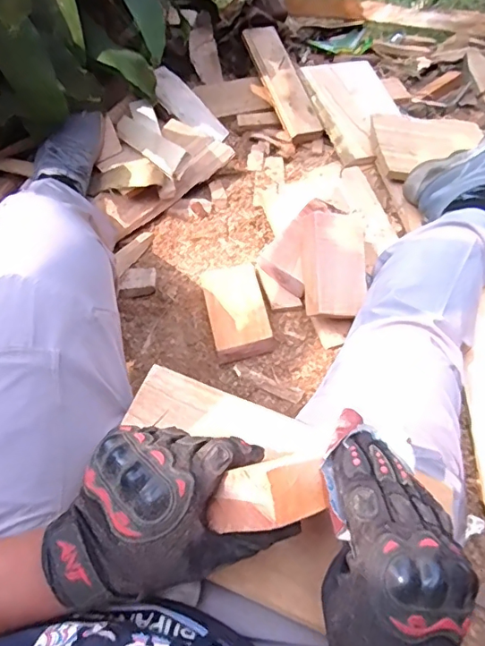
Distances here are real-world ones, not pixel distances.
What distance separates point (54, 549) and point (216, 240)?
27.49 inches

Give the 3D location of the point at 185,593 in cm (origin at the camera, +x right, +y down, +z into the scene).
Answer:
(-4.6, 21.7, 40.5)

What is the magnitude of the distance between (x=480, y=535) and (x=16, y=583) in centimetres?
60.9

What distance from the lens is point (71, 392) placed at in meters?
0.45

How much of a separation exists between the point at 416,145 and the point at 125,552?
978mm

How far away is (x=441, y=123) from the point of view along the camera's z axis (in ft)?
3.60

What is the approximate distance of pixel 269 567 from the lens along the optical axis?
0.42 meters

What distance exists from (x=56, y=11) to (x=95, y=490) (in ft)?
2.97

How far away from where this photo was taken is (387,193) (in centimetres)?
100.1

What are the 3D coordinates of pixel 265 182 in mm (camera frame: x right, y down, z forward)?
(46, -286, 1027)

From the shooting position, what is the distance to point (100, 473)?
1.112ft

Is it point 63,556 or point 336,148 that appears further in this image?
point 336,148

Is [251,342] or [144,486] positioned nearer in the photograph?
[144,486]

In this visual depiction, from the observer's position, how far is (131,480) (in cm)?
31.7

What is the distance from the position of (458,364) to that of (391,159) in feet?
1.68

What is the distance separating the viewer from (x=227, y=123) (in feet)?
3.95

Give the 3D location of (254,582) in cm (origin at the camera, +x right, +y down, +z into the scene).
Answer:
(1.0, 21.3, 41.5)

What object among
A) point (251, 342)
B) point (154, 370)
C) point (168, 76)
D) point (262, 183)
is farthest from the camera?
point (168, 76)

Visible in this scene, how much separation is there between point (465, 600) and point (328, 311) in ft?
1.63

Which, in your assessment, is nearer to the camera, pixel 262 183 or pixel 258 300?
pixel 258 300

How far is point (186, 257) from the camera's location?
0.94 m

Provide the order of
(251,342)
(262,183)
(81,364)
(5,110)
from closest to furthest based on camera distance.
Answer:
1. (81,364)
2. (251,342)
3. (5,110)
4. (262,183)

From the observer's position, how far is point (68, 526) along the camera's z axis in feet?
1.09
